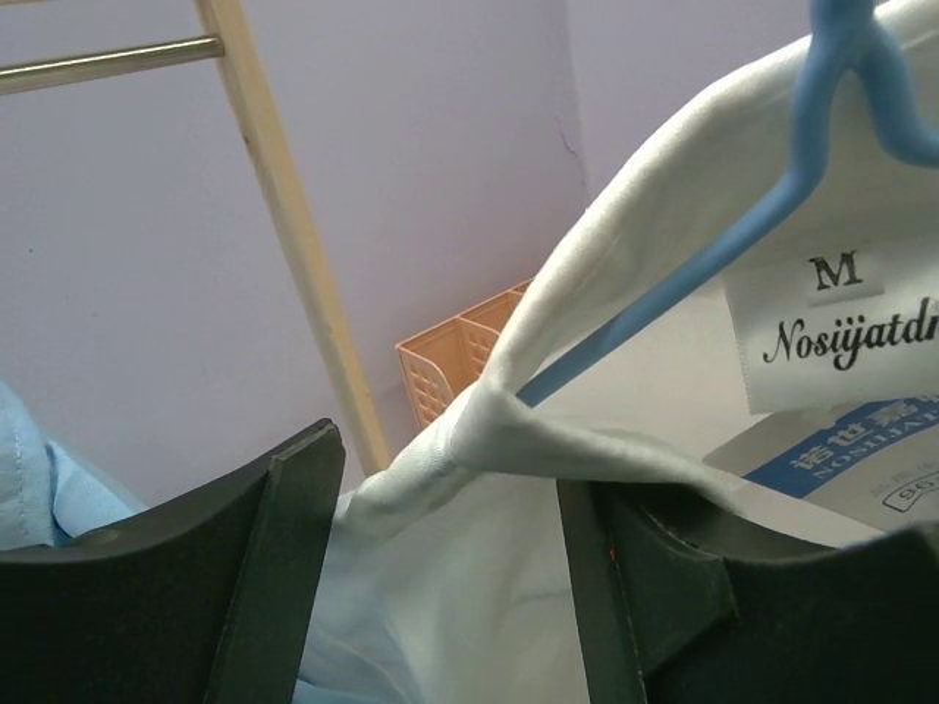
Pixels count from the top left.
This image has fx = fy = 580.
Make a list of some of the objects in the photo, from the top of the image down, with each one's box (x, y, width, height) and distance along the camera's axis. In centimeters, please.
blue clothes hanger: [518, 0, 421, 406]; 7.1 cm
wooden clothes rack: [0, 0, 390, 475]; 26.3 cm
orange plastic basket: [396, 282, 132, 146]; 65.0 cm
light blue cloth: [0, 380, 381, 324]; 15.4 cm

